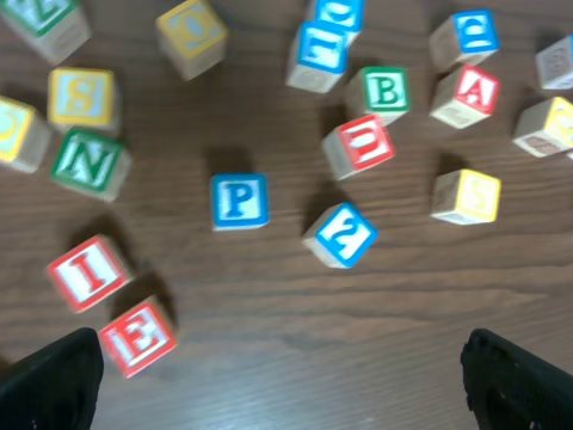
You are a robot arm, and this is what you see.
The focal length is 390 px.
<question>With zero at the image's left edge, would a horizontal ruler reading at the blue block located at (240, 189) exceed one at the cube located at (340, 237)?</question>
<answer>no</answer>
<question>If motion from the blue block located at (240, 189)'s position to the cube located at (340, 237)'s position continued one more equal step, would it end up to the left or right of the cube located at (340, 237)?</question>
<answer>right</answer>
